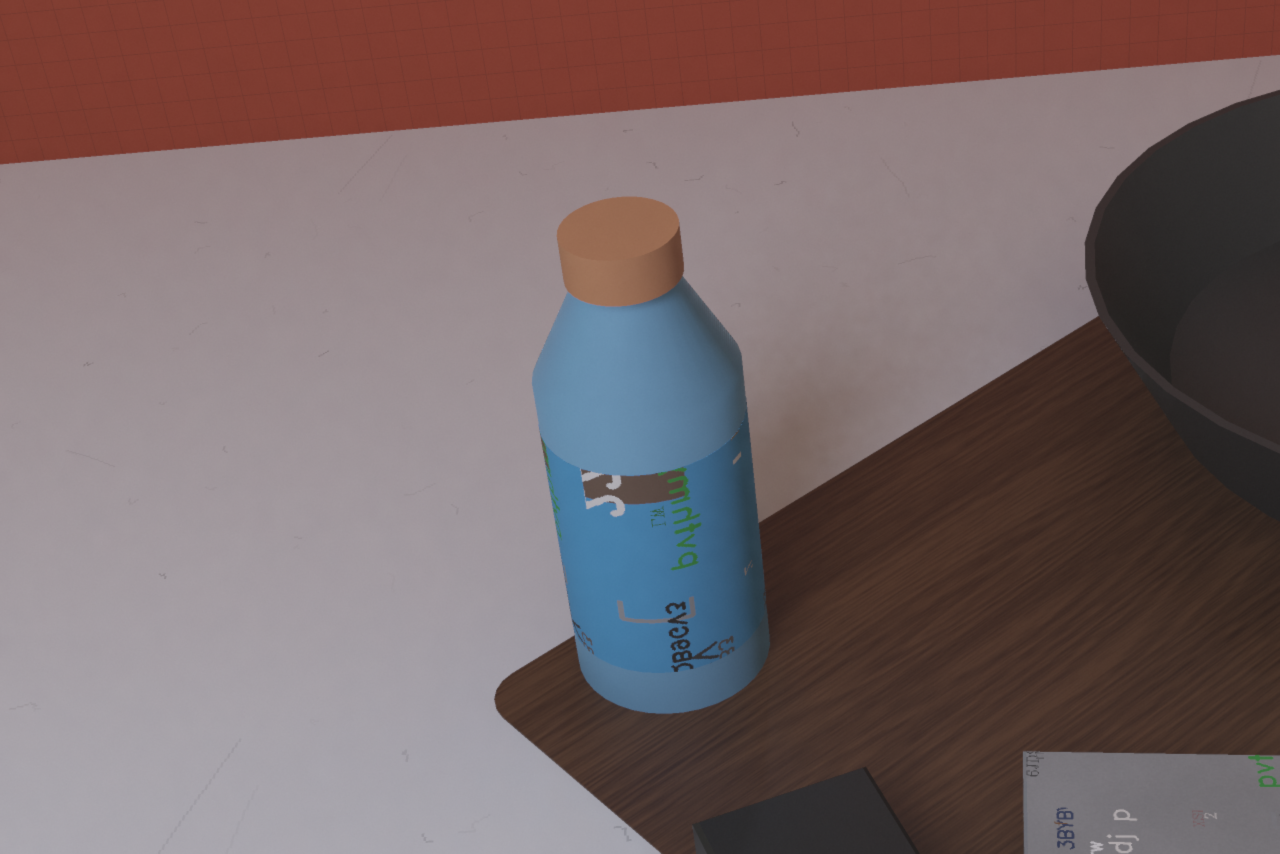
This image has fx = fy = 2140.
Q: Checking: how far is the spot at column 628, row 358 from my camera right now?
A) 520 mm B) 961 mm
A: A
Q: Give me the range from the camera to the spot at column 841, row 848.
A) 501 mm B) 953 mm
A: A
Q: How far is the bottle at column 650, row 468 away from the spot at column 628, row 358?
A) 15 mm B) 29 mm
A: B
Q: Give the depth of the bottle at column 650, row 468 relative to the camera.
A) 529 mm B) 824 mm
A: A
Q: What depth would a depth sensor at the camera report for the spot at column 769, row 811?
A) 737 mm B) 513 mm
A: B
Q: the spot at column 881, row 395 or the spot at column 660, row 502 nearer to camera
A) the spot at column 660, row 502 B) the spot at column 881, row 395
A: A
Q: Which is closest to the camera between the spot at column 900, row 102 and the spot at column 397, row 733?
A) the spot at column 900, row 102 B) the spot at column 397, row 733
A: B
